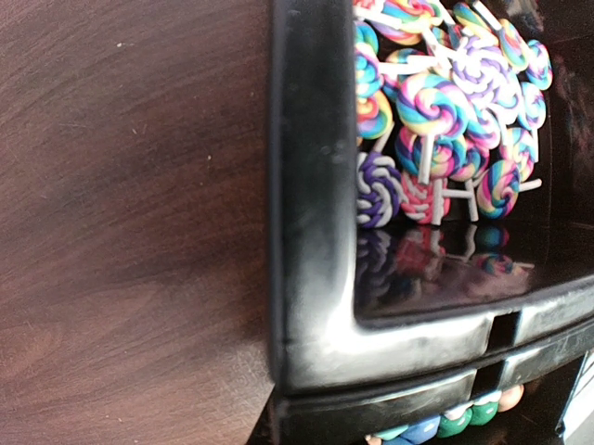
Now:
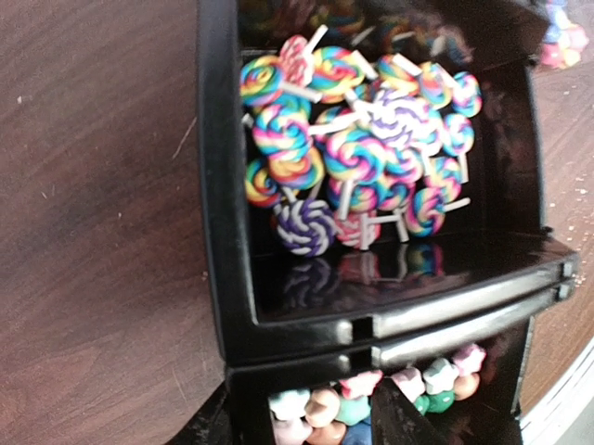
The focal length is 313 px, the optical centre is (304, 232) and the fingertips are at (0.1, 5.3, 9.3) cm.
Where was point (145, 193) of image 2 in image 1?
[236, 141]
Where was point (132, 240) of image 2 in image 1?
[217, 181]
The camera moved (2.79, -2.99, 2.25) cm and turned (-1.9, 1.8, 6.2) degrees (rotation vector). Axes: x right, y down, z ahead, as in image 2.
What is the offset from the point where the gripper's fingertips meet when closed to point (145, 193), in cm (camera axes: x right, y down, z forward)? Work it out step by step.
Match in image 1: (236, 141)
Lens distortion: too large to triangulate
Estimated depth ≈ 13.1 cm
Right of the camera ≈ -7.4 cm
Down from the camera ≈ -1.8 cm
From the fingertips = (right, down, depth) − fingertips = (-7.4, -1.8, 13.1) − (0.1, 5.3, 9.3) = (-7.5, -7.1, 3.8) cm
Between the fingers? no
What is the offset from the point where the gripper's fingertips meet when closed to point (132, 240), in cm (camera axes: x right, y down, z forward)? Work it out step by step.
Match in image 1: (217, 181)
Lens distortion: too large to triangulate
Estimated depth ≈ 13.1 cm
Right of the camera ≈ -8.1 cm
Down from the camera ≈ 0.4 cm
From the fingertips = (right, down, depth) − fingertips = (-8.1, 0.4, 13.1) − (0.1, 5.3, 9.3) = (-8.2, -4.9, 3.8) cm
Between the fingers? no
